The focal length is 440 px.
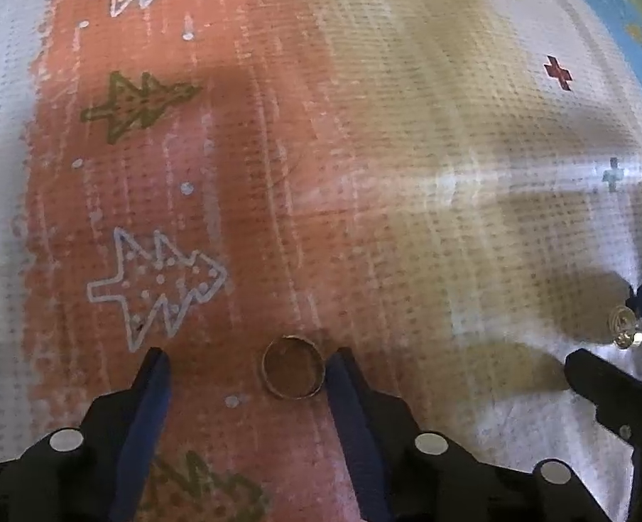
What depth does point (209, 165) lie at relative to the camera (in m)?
0.131

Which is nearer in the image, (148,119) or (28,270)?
(28,270)

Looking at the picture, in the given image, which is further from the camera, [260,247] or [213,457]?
[260,247]

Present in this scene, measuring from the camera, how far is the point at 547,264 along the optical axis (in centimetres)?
14.6

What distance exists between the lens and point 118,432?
0.249ft

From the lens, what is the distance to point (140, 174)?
4.94 inches

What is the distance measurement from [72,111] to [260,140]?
67 millimetres

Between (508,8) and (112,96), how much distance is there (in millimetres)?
198

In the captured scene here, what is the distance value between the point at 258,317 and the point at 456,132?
0.097m

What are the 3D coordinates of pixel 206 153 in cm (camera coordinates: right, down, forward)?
(-3.6, -3.4, 13.2)

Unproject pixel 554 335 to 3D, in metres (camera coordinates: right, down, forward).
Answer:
(0.084, 0.026, 0.139)

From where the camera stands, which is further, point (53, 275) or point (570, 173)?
point (570, 173)

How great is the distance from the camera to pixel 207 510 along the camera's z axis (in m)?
0.102

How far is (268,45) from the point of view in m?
0.151

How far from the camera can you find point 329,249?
0.433 feet

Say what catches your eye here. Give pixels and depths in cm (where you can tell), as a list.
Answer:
- plain gold band ring [293,366]
- patterned cloth [312,106]: 14.5 cm
- ornate ring [623,325]

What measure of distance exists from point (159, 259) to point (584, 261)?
0.505 ft

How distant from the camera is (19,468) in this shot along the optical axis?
59mm
